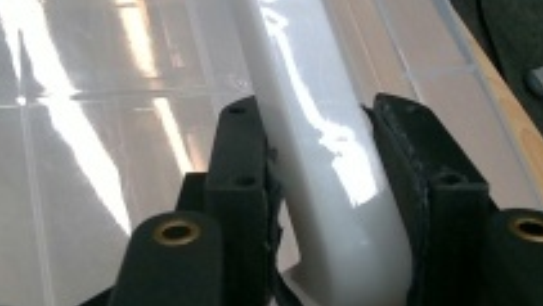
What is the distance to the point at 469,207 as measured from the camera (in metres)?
0.079

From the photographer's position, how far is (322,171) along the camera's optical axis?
89mm

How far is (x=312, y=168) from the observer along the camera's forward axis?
9.0cm

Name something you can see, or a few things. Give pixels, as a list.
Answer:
- handle (286, 9)

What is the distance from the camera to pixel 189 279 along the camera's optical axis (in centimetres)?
6.5

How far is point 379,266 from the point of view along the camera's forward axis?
86 millimetres

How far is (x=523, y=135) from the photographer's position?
0.411 metres

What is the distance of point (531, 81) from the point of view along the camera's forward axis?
53.27 inches

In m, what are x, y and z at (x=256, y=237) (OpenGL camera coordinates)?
(-0.002, -0.012, -0.081)

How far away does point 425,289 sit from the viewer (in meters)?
0.083

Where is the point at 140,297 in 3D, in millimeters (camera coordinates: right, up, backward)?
(-14, -16, -63)
